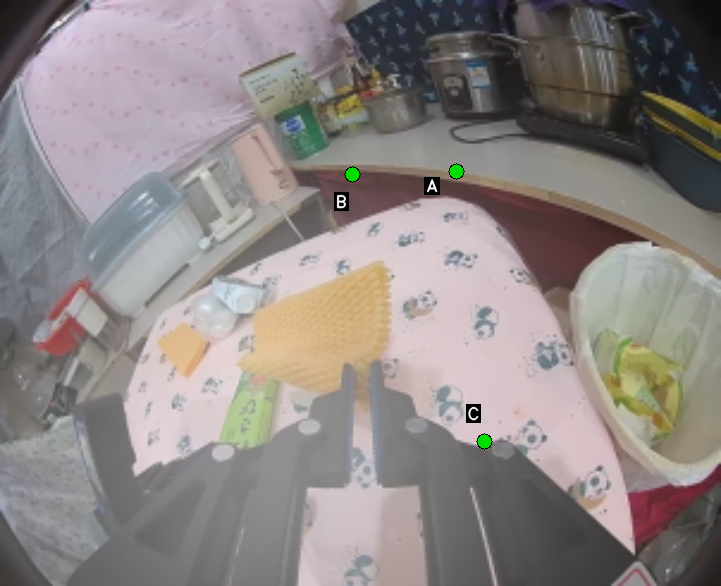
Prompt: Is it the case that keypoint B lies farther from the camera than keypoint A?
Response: Yes

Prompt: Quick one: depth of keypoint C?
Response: 16.7 centimetres

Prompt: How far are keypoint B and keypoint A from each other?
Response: 34.6 centimetres

